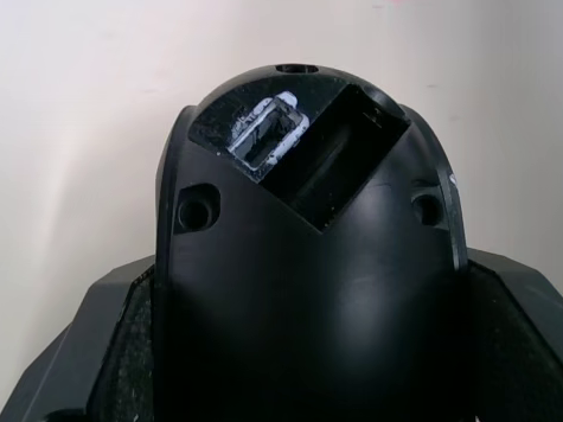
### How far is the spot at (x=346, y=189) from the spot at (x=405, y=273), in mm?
My estimate is 18 millimetres.

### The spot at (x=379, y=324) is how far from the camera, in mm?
77 millimetres, roughly.

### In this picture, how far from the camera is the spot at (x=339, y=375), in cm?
I'd say 7.4 centimetres.

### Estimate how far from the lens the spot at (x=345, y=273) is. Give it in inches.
That's 3.1 inches.

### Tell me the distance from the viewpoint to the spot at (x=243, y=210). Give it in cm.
Looks like 8.0 centimetres.

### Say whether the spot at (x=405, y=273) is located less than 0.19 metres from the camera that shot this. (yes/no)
yes

